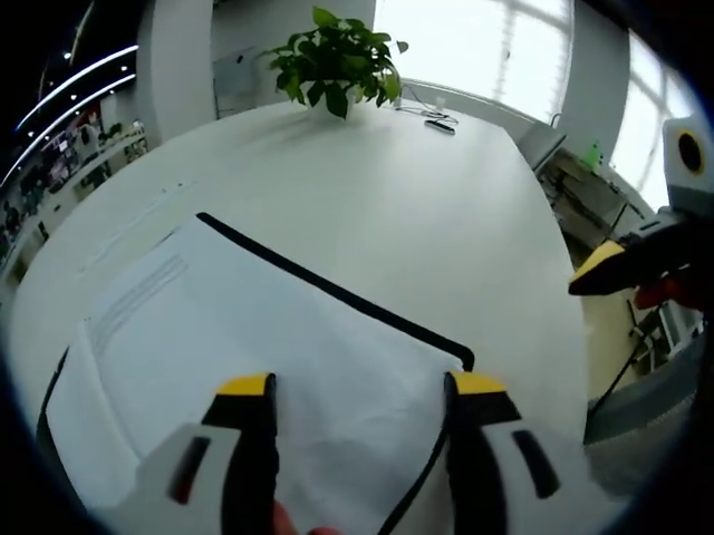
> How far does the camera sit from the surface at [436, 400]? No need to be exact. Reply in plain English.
The camera is separated from the surface at [436, 400] by 0.11 m.
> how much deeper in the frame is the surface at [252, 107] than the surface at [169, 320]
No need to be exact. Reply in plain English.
Depth-wise, the surface at [252, 107] exceeds the surface at [169, 320] by 2.10 m.
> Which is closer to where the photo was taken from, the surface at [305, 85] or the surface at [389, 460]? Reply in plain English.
Of the surface at [389, 460] and the surface at [305, 85], the one nearer the lens is the surface at [389, 460].
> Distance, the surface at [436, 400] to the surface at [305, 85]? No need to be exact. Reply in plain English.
In the real scene, the surface at [436, 400] and the surface at [305, 85] are separated by 0.67 m, point to point.
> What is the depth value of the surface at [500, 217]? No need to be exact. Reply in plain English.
The surface at [500, 217] sits 0.28 m from the camera.
